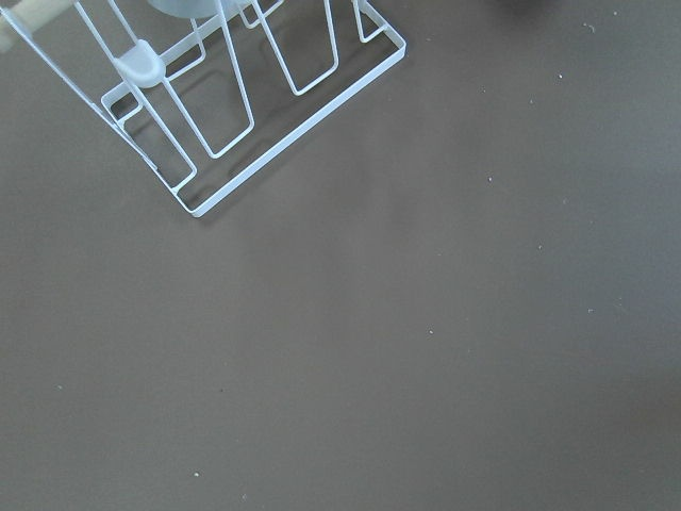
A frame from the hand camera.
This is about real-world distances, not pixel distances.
pixel (361, 113) distance from pixel (279, 37): 101 mm.
pixel (652, 320) distance from pixel (565, 329): 66 mm.
pixel (279, 310) distance from pixel (378, 93): 200 mm.
pixel (361, 113) z-depth: 416 mm.
